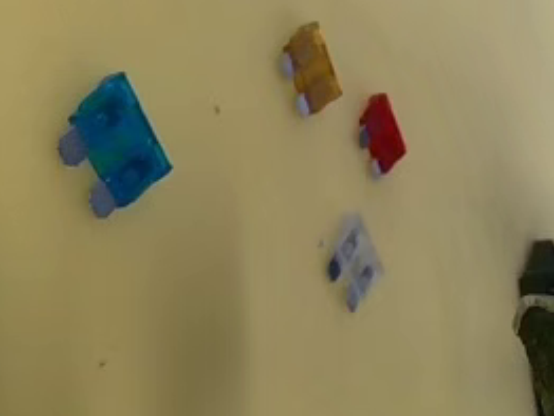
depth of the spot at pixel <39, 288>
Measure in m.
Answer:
roughly 0.114 m
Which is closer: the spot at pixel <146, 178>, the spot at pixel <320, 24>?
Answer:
the spot at pixel <146, 178>
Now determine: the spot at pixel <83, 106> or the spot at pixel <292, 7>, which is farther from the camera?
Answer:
the spot at pixel <292, 7>
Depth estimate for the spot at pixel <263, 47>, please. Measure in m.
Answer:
roughly 0.185 m
